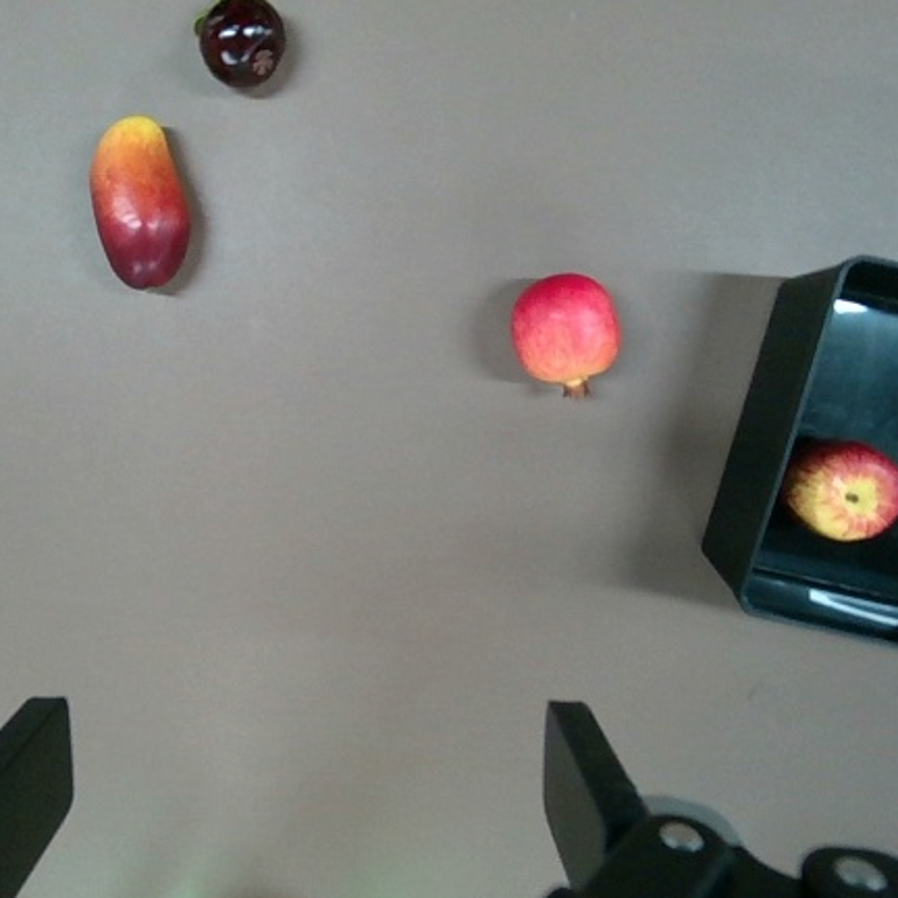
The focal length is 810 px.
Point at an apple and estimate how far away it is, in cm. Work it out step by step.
Location: (842, 487)
Opposite edges: (821, 534), (865, 445)
Size in the image = √((865 - 821)² + (534 - 445)²) = 99 px
Actual size ≈ 6.9 cm
Depth = focal length · actual size / size in the image = 810 · 6.9 / 99 = 56.5 cm
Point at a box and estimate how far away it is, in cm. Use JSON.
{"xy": [888, 356], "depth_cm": 59.9}
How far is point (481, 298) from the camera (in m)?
0.611
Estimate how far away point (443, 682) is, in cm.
66.5
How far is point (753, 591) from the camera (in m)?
0.626
